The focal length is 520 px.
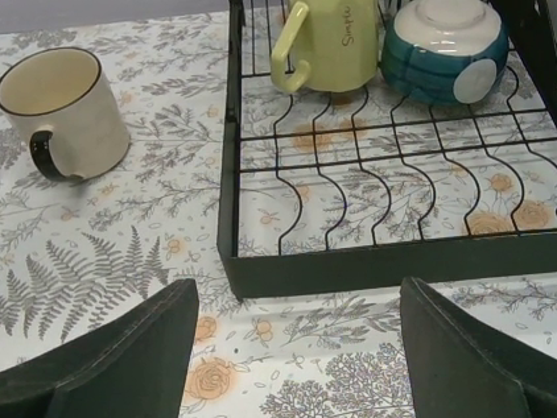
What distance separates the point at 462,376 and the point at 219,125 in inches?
17.71

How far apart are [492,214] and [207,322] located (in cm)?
23.9

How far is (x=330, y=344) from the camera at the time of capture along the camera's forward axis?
36.2 cm

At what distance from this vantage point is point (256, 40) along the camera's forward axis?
1.880ft

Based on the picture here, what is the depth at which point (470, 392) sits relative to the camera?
0.084 m

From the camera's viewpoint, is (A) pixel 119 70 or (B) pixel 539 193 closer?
(B) pixel 539 193

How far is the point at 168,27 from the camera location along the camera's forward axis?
2.082ft

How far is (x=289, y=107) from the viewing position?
1.647ft

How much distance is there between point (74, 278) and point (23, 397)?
0.380m

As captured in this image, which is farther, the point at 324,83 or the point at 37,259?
the point at 324,83

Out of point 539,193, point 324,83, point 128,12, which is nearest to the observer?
point 539,193

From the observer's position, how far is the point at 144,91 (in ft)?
1.840

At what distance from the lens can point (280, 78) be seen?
460 mm

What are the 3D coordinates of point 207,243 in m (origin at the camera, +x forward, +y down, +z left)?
(0.428, 0.028, 0.058)

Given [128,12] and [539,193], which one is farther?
[128,12]

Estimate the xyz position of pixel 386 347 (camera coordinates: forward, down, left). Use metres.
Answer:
(0.357, 0.097, -0.075)

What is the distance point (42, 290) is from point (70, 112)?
0.144m

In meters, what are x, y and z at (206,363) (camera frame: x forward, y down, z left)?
(0.364, 0.109, 0.050)

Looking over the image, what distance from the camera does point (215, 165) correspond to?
482mm

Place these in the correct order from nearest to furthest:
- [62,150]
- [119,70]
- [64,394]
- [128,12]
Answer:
[64,394] → [62,150] → [119,70] → [128,12]

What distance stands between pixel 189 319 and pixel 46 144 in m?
0.323

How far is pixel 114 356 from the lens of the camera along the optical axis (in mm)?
89

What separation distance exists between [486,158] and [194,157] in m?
0.263
